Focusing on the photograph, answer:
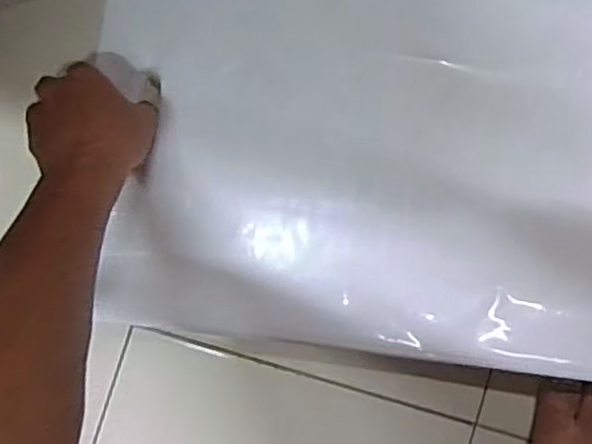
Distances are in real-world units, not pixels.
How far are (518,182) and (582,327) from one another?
0.126 m

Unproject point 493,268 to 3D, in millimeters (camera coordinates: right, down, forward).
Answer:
(165, 37, 489)

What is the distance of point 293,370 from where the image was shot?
0.525 meters

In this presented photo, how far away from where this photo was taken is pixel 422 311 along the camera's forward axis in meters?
0.491

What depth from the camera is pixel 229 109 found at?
1.652 ft

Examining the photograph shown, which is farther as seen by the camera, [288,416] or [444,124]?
[288,416]

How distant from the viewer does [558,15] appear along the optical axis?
443mm

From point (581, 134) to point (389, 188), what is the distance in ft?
0.538

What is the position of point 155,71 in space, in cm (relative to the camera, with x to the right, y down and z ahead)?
(-10.9, -12.5, 51.1)

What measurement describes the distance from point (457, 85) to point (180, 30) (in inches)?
8.99

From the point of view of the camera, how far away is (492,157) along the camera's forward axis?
1.588ft

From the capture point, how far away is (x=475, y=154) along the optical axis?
486mm

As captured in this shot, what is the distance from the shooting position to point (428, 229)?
49.6cm

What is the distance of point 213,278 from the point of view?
1.671ft

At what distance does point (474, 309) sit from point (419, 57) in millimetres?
208

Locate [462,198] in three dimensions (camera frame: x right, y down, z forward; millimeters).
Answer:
(141, -20, 492)

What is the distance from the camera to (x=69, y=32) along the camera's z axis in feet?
1.750

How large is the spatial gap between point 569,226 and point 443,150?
4.78 inches

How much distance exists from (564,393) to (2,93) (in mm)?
521

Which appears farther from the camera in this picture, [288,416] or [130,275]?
[288,416]
